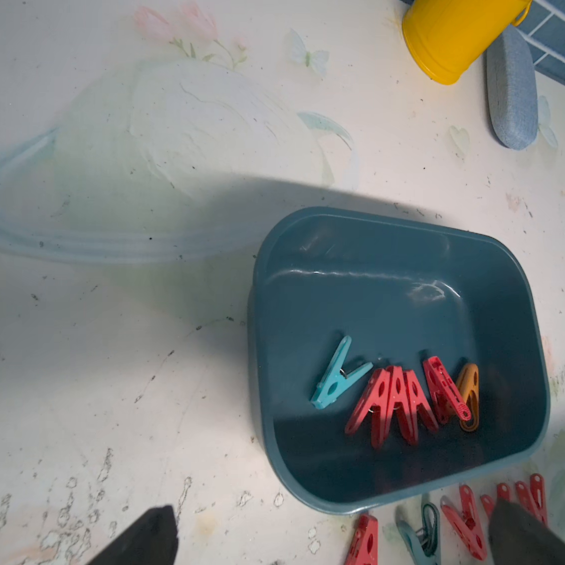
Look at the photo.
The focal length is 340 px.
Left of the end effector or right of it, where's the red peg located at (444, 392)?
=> It's right for the red peg located at (444, 392).
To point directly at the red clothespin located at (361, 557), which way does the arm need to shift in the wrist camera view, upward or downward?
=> The gripper should go down.
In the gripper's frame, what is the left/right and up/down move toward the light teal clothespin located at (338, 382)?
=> Move 0.3 cm to the right and 6.5 cm down.
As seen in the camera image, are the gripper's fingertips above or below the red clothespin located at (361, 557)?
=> In the camera image, the gripper's fingertips are above the red clothespin located at (361, 557).
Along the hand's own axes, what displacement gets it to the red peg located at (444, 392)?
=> The hand-frame displacement from the fingertips to the red peg located at (444, 392) is 9.5 cm to the right, 9.7 cm down and 16.6 cm forward.
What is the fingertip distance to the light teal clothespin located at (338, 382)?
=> 15.2 cm in a straight line.
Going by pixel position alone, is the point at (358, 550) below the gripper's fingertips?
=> Yes.
